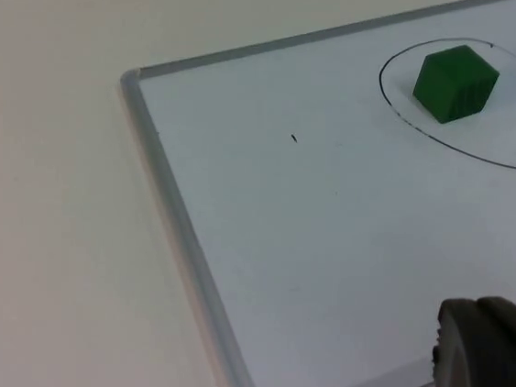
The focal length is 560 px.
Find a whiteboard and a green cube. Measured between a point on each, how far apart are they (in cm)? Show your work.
Whiteboard: at (334, 212), depth: about 48.0 cm
Green cube: at (456, 81), depth: about 52.0 cm
Offset in the image plane: about 16.6 cm
Depth offset = 52.0 - 48.0 = 4.0 cm
Total distance = sqrt(offset in the image plane^2 + depth offset^2) = sqrt(16.6^2 + 4.0^2) = 17.1 cm
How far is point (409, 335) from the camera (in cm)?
40.9
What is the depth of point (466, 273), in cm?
44.4
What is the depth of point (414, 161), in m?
0.52
